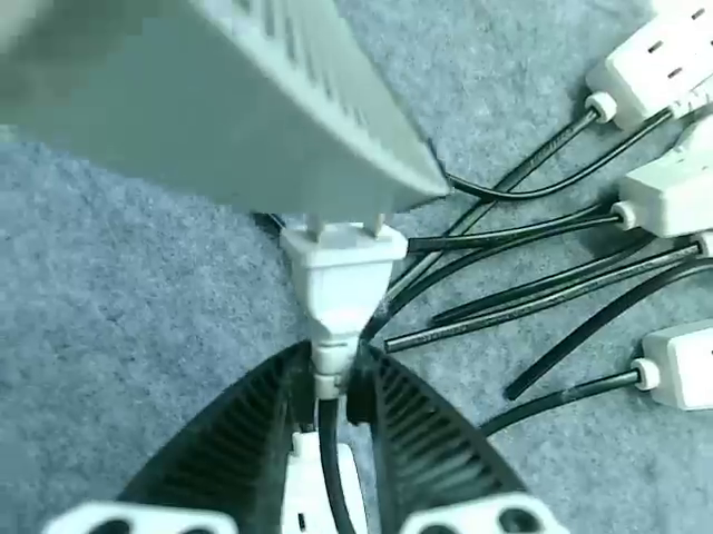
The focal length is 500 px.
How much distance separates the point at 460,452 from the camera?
9.1 centimetres

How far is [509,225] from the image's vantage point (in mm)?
191

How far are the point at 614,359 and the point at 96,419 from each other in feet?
0.619

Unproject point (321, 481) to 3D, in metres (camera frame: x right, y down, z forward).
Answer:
(-0.017, 0.075, 0.177)

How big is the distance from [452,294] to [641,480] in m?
0.102

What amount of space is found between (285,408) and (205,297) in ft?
0.281

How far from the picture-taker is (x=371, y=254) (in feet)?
0.342

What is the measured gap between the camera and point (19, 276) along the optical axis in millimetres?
169

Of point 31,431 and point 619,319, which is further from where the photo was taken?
point 619,319

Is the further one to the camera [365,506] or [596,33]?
[596,33]

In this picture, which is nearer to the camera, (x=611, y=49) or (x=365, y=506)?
(x=365, y=506)

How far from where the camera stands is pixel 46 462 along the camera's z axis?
0.167 meters

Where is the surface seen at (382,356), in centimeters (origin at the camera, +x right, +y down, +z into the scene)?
(0.3, 2.2, 12.3)

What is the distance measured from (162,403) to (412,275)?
0.098 meters

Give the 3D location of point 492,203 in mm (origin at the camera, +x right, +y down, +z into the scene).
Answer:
(46, -24, 188)

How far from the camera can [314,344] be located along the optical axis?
12.1 cm

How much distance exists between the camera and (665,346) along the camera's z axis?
184 mm

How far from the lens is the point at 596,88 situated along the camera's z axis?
0.628 ft

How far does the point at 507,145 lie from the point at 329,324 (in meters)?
0.119

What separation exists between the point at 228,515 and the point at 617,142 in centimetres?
19.1

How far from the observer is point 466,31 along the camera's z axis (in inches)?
7.60
